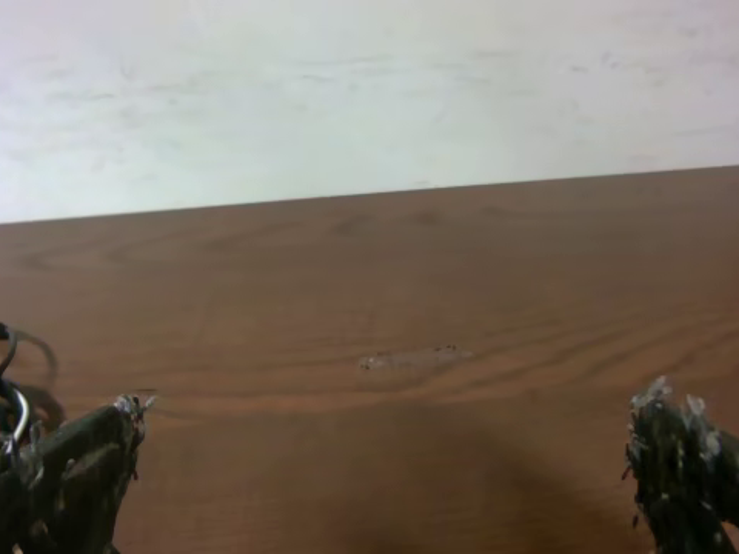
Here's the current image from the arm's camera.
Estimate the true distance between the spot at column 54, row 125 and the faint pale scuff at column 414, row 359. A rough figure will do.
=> 19 inches
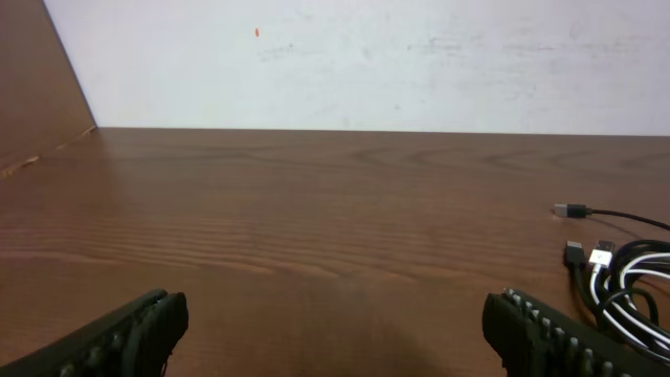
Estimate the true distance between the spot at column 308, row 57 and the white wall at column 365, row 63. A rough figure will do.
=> 4 inches
